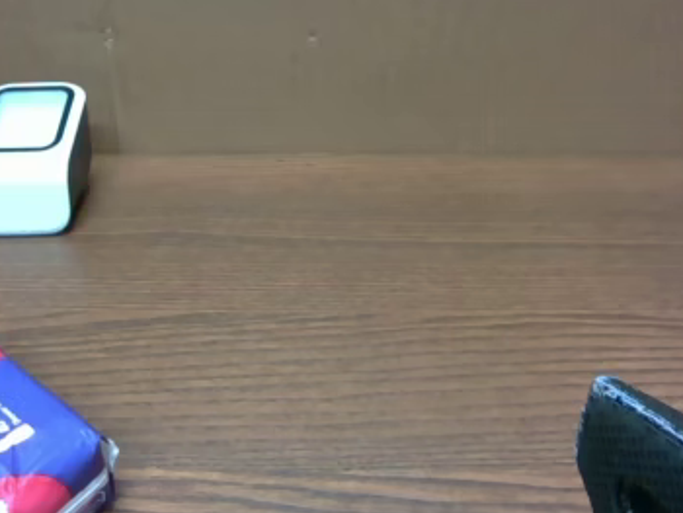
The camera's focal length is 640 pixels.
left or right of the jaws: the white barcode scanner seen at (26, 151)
left

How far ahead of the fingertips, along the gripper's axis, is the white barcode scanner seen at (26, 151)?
roughly 0.389 m

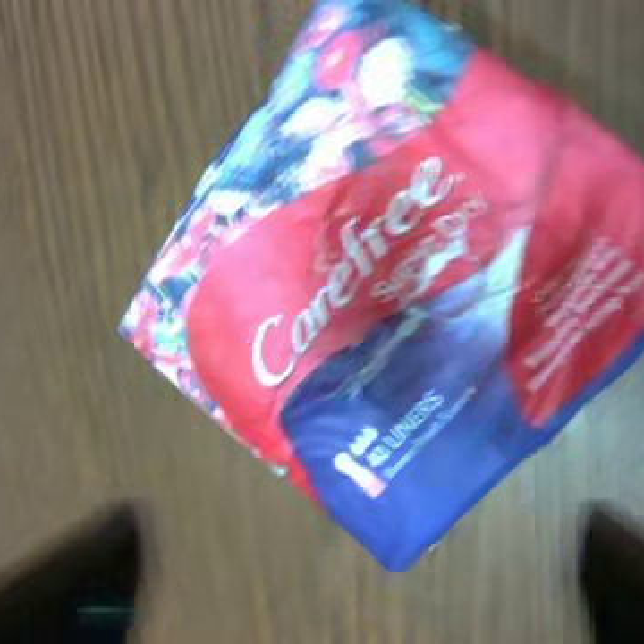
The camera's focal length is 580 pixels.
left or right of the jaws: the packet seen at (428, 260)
right

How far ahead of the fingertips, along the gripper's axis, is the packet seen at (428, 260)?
roughly 0.063 m

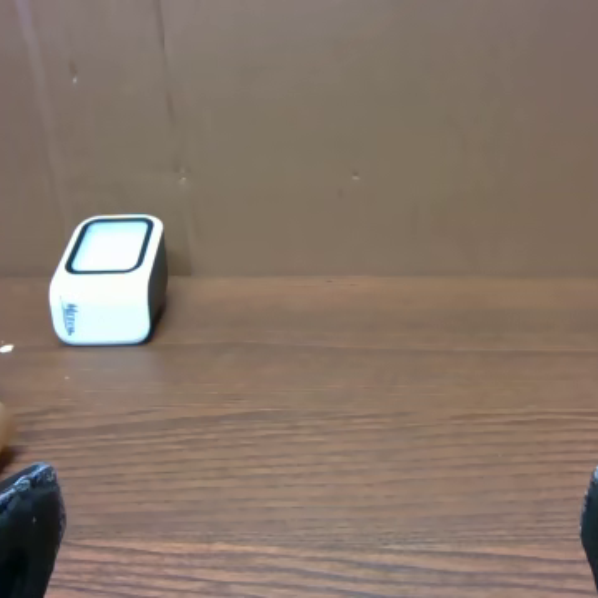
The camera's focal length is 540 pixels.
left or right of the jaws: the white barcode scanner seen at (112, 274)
left

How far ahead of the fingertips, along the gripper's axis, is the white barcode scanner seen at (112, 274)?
roughly 0.382 m

